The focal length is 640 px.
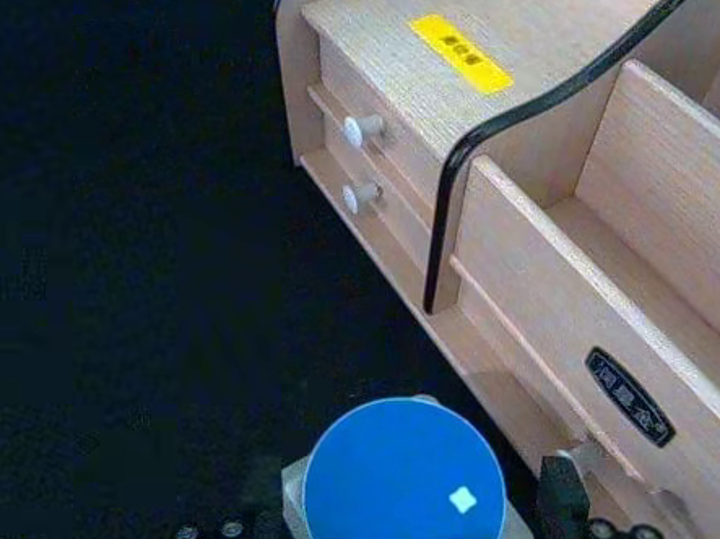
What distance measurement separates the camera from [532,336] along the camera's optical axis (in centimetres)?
20.2

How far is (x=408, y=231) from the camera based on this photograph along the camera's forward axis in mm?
263

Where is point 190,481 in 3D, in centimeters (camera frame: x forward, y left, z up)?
(22.2, 5.8, -7.3)

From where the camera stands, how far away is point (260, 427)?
23.4 cm

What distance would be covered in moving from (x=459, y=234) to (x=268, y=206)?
11.3cm

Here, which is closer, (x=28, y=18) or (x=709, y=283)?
(x=709, y=283)

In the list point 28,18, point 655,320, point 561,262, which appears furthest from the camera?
point 28,18

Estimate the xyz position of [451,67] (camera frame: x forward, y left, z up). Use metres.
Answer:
(0.230, -0.033, 0.073)

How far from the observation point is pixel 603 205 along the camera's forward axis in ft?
0.757

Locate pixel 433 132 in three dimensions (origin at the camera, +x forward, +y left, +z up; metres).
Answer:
(0.209, -0.024, 0.045)

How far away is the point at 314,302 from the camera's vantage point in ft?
0.879

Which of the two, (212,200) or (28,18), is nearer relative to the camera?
(212,200)

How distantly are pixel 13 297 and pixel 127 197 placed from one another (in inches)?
2.64

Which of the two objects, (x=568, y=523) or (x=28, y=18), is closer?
(x=568, y=523)

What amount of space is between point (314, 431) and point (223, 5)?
28.8 cm

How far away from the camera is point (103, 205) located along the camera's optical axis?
30.0 centimetres

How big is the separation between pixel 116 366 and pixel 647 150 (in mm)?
206

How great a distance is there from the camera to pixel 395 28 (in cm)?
24.4

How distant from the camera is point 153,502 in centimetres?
21.8

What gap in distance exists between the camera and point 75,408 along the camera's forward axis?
0.239 meters

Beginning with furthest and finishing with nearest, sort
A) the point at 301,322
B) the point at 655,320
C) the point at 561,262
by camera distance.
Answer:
1. the point at 301,322
2. the point at 655,320
3. the point at 561,262

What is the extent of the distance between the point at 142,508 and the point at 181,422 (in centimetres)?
3.2

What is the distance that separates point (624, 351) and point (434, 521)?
66 millimetres
